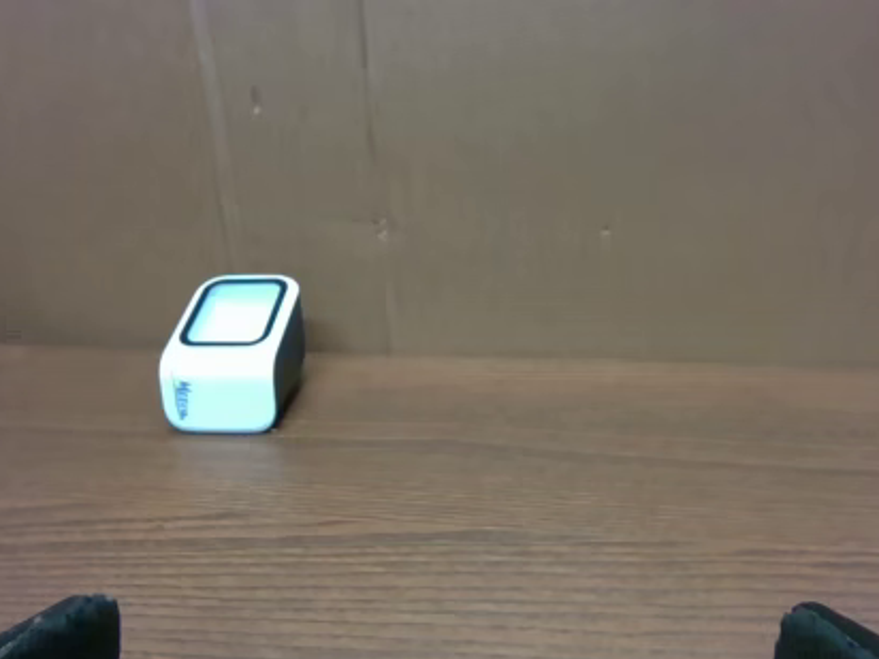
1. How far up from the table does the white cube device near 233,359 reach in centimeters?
8.7
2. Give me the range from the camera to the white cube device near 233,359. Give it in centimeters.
51.0
